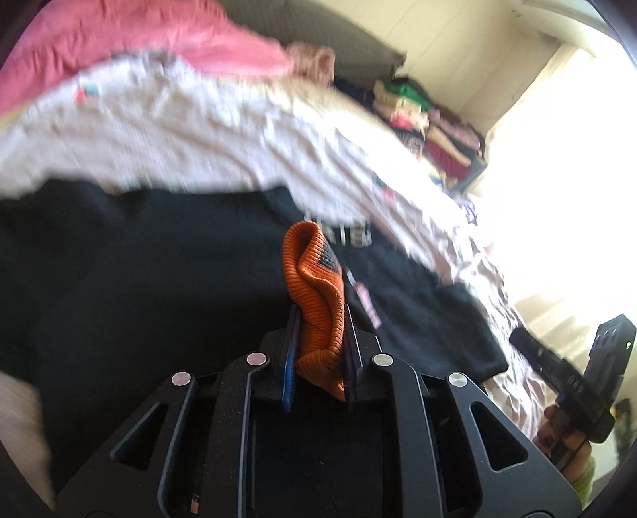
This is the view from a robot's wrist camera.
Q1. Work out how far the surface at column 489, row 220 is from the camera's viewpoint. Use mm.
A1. 1536 millimeters.

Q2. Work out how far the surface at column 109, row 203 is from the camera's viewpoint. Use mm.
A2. 130 millimeters.

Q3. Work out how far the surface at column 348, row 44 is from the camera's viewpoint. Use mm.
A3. 1343 millimeters.

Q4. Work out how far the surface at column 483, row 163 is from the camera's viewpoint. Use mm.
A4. 1612 millimeters.

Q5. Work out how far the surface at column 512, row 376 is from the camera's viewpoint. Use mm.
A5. 309 millimeters.

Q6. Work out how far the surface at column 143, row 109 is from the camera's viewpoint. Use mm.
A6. 230 millimeters.

